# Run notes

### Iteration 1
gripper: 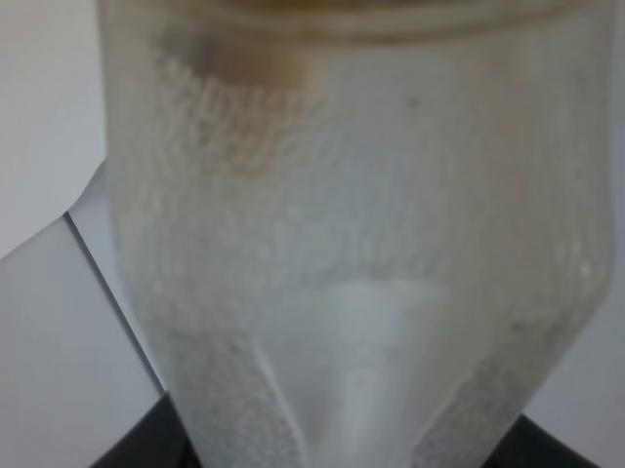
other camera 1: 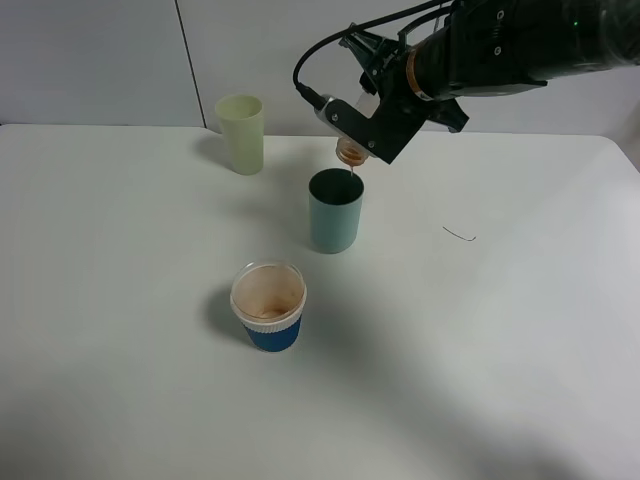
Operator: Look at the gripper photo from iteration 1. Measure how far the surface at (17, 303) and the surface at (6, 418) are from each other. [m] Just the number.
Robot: 0.07

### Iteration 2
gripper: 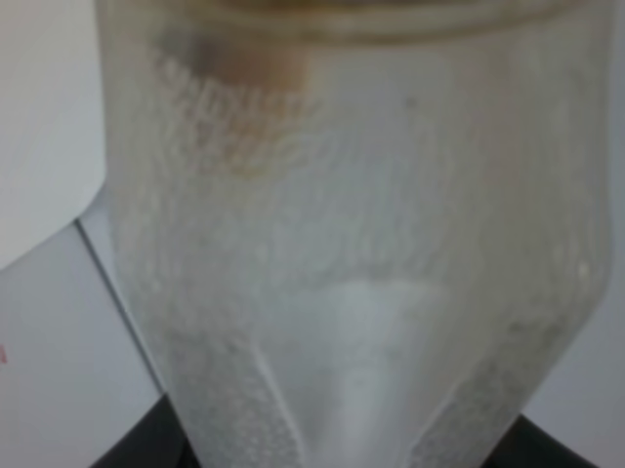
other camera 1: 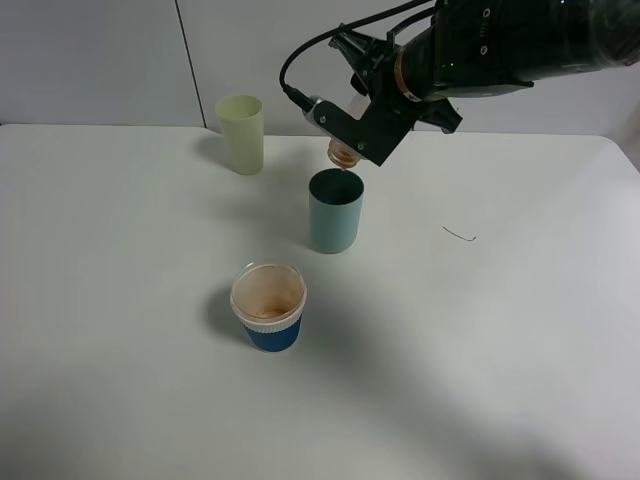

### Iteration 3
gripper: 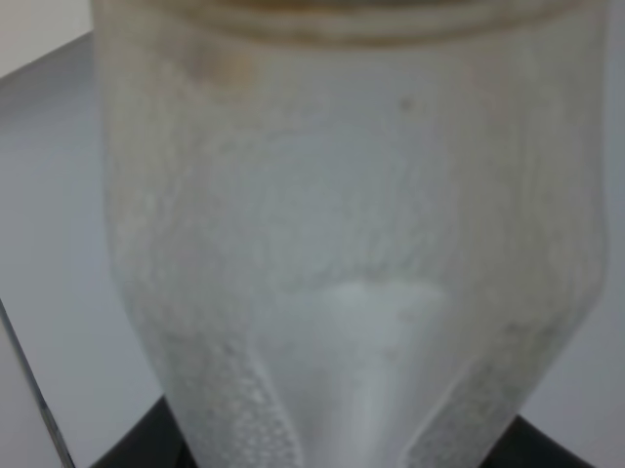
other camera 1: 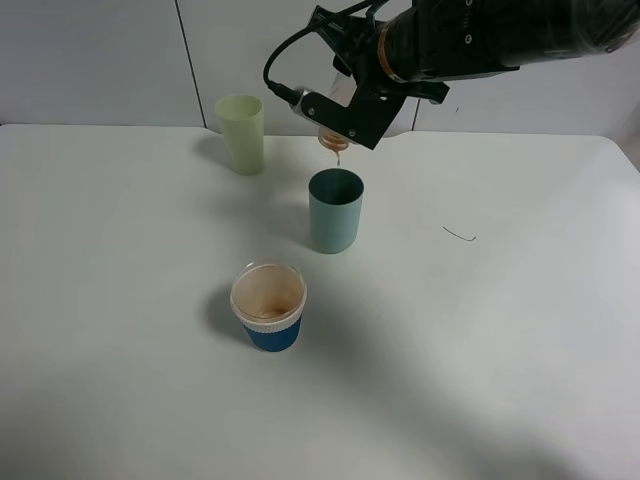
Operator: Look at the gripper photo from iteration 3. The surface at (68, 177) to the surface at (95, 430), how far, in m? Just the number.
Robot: 0.13
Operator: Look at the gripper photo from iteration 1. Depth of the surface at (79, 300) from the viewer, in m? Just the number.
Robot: 0.37
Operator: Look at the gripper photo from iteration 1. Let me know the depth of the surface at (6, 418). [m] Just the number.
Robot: 0.35
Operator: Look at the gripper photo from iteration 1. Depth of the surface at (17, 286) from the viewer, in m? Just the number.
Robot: 0.36
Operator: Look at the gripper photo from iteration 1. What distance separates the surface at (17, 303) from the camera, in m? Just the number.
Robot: 0.37
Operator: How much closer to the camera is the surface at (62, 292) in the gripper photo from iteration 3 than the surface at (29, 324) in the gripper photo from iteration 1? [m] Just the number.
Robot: 0.05
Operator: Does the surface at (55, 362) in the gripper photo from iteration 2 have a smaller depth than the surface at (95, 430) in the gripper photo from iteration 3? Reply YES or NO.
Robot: NO
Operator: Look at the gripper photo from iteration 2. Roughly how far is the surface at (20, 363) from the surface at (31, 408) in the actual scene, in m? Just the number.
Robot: 0.03
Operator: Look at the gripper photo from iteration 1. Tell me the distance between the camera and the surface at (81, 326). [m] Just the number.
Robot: 0.36
